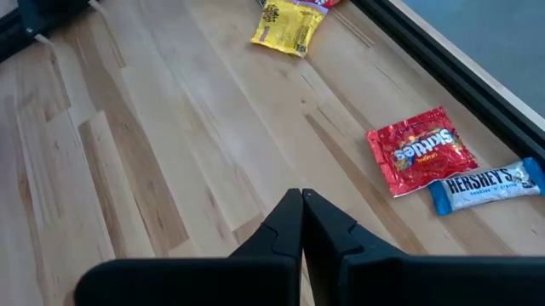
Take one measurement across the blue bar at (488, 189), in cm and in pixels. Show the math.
True size ≈ 2.8 cm
Edge pixels: (484, 170), (491, 201)
Size in pixels = √((491 − 484)² + (201 − 170)²) = 32 px
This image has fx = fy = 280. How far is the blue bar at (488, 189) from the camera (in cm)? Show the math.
Distance from the camera = focal length × true size / size in pixels = 280 × 2.8 / 32 = 24.5 cm
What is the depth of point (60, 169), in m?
0.37
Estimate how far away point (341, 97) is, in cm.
31.6
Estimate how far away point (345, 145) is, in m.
0.30
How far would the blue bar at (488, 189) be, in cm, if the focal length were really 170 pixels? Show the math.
Distance from the camera = focal length × true size / size in pixels = 170 × 2.8 / 32 = 14.9 cm
